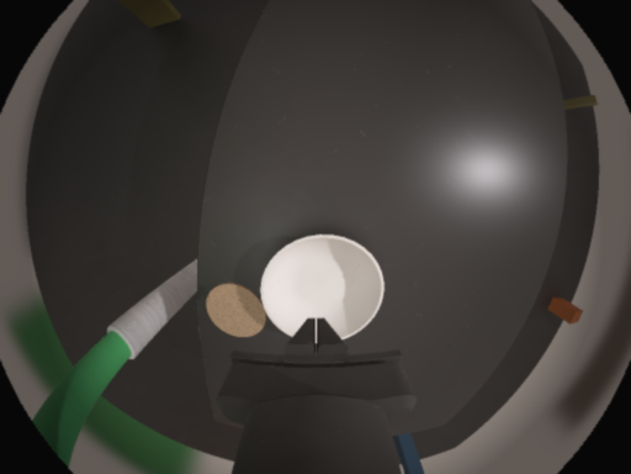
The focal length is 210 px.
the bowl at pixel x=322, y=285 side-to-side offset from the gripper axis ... 0.8 cm to the right
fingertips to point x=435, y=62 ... 17.1 cm to the right, 29.7 cm up, 10.9 cm forward
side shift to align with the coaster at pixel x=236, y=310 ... 11.0 cm to the left
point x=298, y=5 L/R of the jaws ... Left
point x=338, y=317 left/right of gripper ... Right
